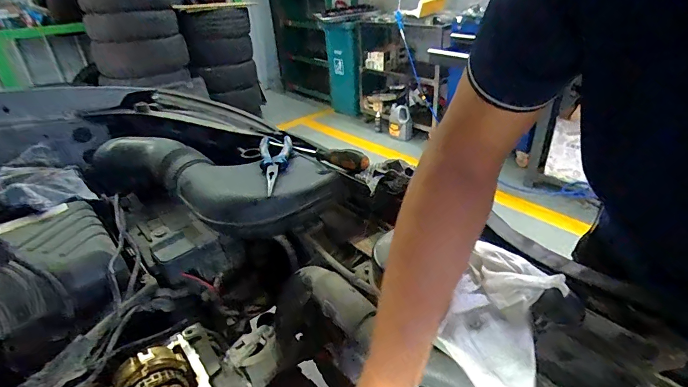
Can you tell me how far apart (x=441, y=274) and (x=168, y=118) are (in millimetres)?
701

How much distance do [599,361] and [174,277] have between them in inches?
23.84

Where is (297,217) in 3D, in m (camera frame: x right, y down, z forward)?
(-0.072, 0.037, 0.594)

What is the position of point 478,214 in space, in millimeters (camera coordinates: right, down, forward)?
(134, 21, 382)

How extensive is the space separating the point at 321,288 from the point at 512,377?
259 mm

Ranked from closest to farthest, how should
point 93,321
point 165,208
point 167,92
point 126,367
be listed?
point 126,367 < point 93,321 < point 165,208 < point 167,92

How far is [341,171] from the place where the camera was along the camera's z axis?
0.65 m

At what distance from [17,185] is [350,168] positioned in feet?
1.84

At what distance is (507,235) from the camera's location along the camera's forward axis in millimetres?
471

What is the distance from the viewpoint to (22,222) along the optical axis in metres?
0.62

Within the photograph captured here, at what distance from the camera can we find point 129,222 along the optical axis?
79.0cm

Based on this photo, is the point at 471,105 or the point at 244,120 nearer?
the point at 471,105

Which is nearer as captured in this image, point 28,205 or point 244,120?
point 28,205

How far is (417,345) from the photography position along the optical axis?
35.3 cm

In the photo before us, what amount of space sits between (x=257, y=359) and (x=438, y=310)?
0.30 metres

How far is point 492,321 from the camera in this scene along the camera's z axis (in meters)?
0.36

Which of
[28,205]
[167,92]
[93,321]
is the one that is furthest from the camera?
[167,92]

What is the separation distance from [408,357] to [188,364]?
320 mm

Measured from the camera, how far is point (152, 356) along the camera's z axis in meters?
0.48

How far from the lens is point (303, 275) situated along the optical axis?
1.826 feet

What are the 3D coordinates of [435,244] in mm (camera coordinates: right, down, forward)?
(89, 50, 376)

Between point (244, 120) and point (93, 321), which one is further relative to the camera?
point (244, 120)

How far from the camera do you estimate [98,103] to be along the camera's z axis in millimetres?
846
